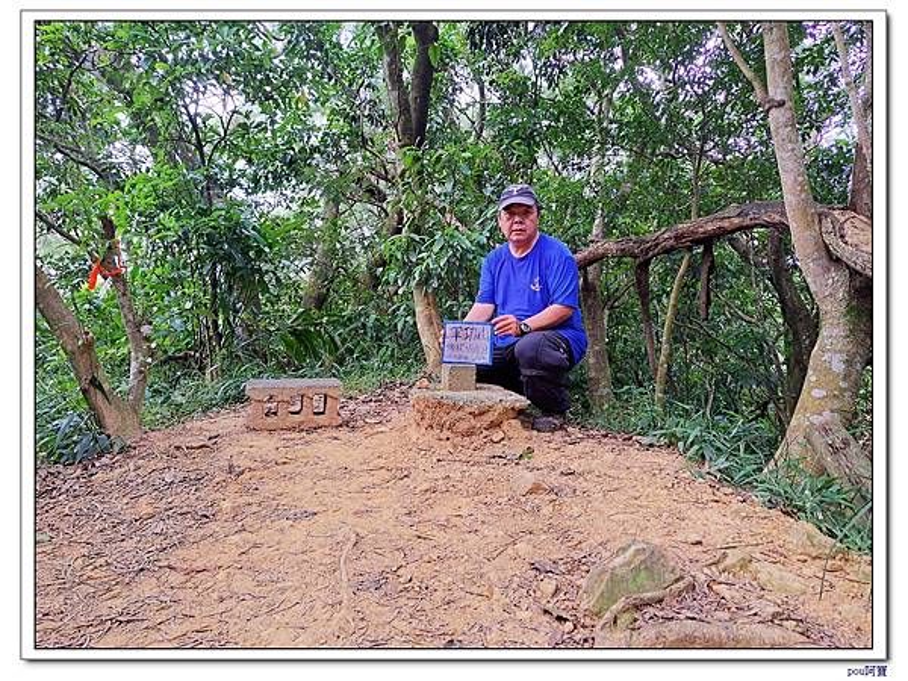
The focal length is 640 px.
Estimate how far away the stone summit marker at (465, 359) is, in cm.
299.0
